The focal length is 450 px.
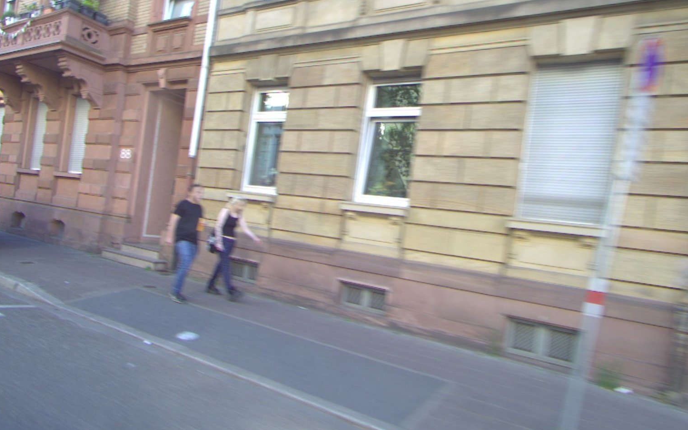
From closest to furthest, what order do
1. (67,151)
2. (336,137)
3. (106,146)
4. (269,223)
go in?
(336,137) → (269,223) → (106,146) → (67,151)

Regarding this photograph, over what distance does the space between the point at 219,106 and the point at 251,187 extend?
1794 millimetres

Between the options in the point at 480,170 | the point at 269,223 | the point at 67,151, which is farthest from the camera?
the point at 67,151

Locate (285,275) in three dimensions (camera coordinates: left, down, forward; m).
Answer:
(1.03, 1.04, 7.95)

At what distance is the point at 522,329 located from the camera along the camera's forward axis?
232 inches

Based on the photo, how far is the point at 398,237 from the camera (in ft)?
22.5

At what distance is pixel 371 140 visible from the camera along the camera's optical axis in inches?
313

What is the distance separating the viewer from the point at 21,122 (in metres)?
13.8

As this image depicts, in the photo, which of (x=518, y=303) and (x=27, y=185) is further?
(x=27, y=185)

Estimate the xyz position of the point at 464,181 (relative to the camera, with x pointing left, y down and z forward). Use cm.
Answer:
(-173, -46, 639)

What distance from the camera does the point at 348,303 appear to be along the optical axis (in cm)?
742

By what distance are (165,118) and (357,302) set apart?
7.19 m

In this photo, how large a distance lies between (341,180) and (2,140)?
42.9 feet

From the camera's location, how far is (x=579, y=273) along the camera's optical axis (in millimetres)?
5515

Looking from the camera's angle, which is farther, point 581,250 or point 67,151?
point 67,151

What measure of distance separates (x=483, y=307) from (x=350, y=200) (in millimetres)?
2796

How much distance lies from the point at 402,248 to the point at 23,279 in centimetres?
625

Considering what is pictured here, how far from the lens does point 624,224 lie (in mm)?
5178

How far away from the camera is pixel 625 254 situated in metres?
5.23

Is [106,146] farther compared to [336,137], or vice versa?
[106,146]

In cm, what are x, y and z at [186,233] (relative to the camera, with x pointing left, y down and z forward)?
(246, 28, 707)

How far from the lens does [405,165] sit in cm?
1309

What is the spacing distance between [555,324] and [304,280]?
3.99 m
